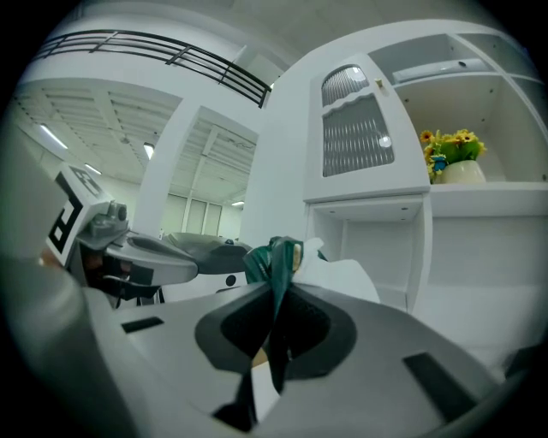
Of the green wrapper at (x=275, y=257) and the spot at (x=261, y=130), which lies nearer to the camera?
the green wrapper at (x=275, y=257)
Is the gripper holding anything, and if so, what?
Yes, it is holding something crumpled and dark green between its fingers.
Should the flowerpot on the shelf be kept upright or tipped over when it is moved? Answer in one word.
Upright
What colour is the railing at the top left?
The railing is black.
